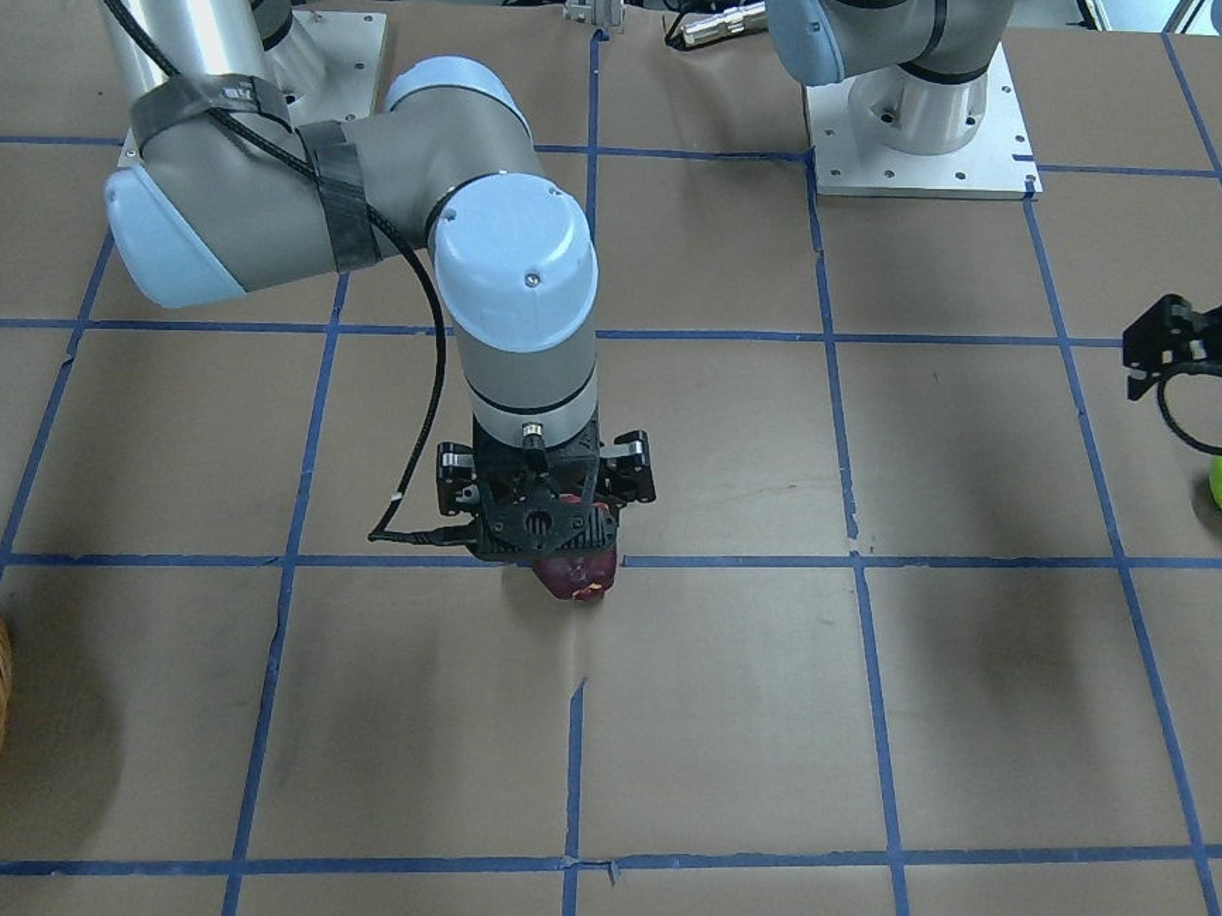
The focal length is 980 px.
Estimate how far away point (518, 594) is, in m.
0.835
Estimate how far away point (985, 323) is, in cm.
99.8
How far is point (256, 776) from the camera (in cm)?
75.2
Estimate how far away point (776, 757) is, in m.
0.777
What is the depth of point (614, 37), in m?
1.179
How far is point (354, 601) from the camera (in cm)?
82.9
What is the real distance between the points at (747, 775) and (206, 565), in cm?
48.3
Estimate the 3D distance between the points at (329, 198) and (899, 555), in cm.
57.4
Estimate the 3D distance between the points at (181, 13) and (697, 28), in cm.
77.4
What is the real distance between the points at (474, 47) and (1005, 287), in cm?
66.7
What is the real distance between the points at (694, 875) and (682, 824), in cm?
3.6
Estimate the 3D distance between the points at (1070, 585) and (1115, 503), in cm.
9.9
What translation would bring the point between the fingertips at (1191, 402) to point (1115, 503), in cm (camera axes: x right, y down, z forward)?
1.8, 9.0, 16.4
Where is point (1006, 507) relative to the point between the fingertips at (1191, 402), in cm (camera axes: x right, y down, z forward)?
-8.3, 9.4, 16.1
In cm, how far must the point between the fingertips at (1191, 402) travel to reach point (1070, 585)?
20.4
